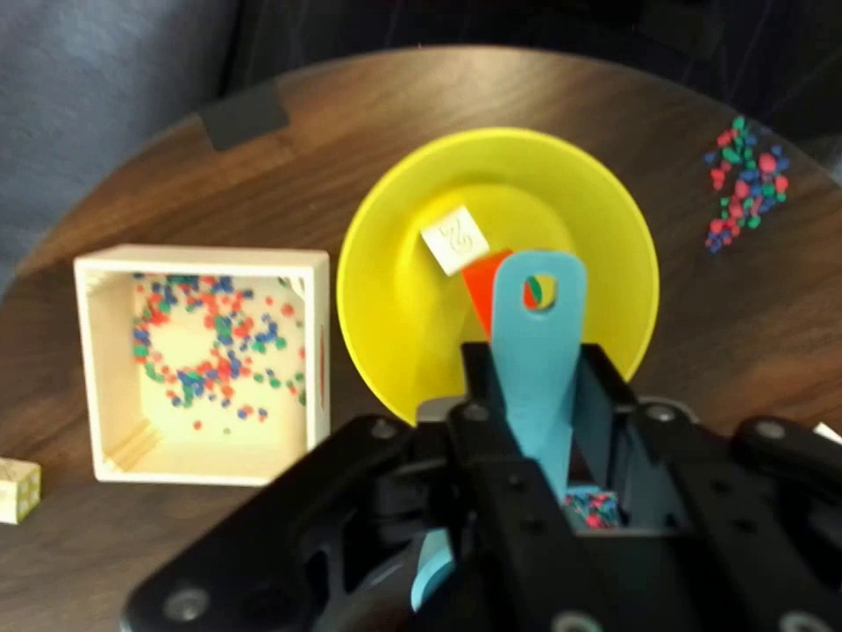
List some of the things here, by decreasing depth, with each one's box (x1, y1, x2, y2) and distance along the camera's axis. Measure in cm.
white wooden box: [75, 245, 330, 485], 42.7 cm
yellow bowl: [337, 128, 659, 423], 41.4 cm
red plastic object: [461, 248, 538, 339], 41.0 cm

